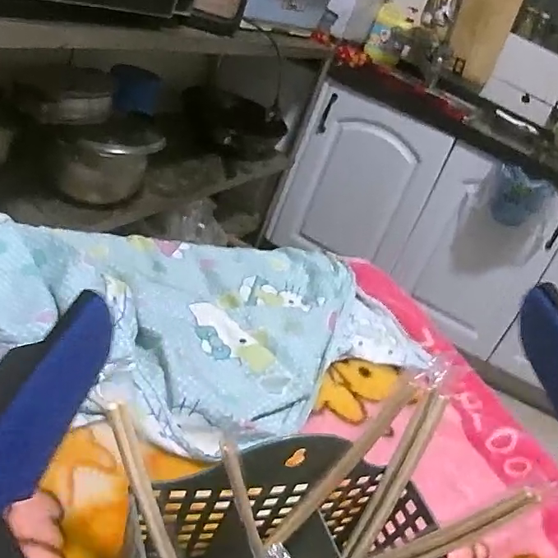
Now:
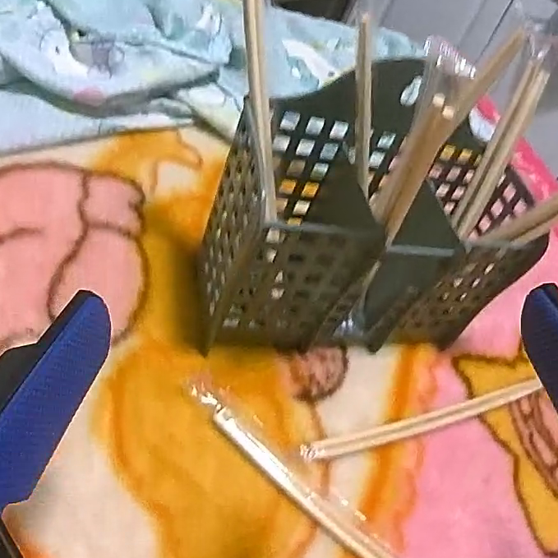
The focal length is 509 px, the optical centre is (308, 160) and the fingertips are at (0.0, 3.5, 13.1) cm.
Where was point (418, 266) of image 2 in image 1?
out of view
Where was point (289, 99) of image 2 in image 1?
[173, 477]
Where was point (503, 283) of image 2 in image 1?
out of view
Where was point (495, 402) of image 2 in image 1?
out of view
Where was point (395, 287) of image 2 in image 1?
out of view
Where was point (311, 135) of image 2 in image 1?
[200, 499]
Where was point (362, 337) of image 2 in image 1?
out of view
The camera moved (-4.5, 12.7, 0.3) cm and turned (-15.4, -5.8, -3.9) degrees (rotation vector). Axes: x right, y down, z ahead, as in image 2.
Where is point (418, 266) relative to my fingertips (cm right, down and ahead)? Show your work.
Match in image 1: out of view, so can't triangulate
Estimated depth: about 25.3 cm
Right of the camera: about 5.7 cm
Down from the camera: about 5.4 cm
From the fingertips = (right, down, depth) - fingertips = (5.7, 5.4, 25.3) - (0.0, 3.5, 13.1) = (5.7, 1.9, 12.2) cm
Between the fingers? no
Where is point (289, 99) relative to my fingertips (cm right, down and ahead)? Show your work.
Match in image 1: (173, 477)
Lens distortion: too large to triangulate
Estimated depth: about 25.4 cm
Right of the camera = (x - centre x) * depth / focal length = (289 - 308) * 25.4 / 509 = -0.9 cm
Down from the camera = (y - centre y) * depth / focal length = (99 - 160) * 25.4 / 509 = -3.0 cm
From the fingertips = (right, down, depth) - fingertips = (-0.9, -3.0, 25.4) - (0.0, 3.5, 13.1) = (-0.9, -6.5, 12.3) cm
Between the fingers? no
